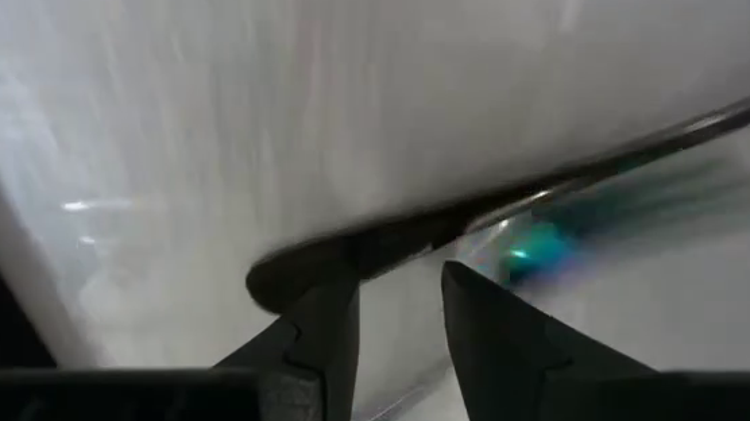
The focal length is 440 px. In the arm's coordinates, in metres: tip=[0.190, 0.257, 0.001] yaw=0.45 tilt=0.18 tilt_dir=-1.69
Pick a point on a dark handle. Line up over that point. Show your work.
Dark handle: at (331, 255)
Going straight down, the gripper lands at: (403, 274)
Gap right in the picture ≈ -0.018 m
Gap up in the picture ≈ 0.006 m
Picture right, in the arm's axes = (cos(yaw), sin(yaw)) = (cos(0.45), sin(0.45)) = (0.900, 0.435)
Picture up, in the arm's axes = (-sin(yaw), cos(yaw)) = (-0.435, 0.900)
Move = gap right × picture right + gap up × picture up = -0.018 × (0.900, 0.435) + 0.006 × (-0.435, 0.900) = (-0.019, -0.002) m
New position = tip + move = (0.190, 0.257) + (-0.019, -0.002) = (0.171, 0.255) m
Length of the move = √((-0.019)² + (-0.002)²) = 0.019 m
Lined up to begin with (within 0.02 m)? 0.019 < 0.02, so yes
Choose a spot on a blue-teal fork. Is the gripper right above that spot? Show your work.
Blue-teal fork: at (541, 247)
Going straight down, the gripper lands at: (403, 274)
Gap right in the picture ≈ 0.033 m
Gap up in the picture ≈ 0.009 m
Picture right, in the arm's axes = (cos(yaw), sin(yaw)) = (cos(0.45), sin(0.45)) = (0.900, 0.435)
Picture up, in the arm's axes = (-sin(yaw), cos(yaw)) = (-0.435, 0.900)
Move = gap right × picture right + gap up × picture up = 0.033 × (0.900, 0.435) + 0.009 × (-0.435, 0.900) = (0.026, 0.022) m
New position = tip + move = (0.190, 0.257) + (0.026, 0.022) = (0.216, 0.279) m
Length of the move = √(0.026² + 0.022²) = 0.034 m
Lined up (within 0.02 m)? 0.034 ≥ 0.02, so no
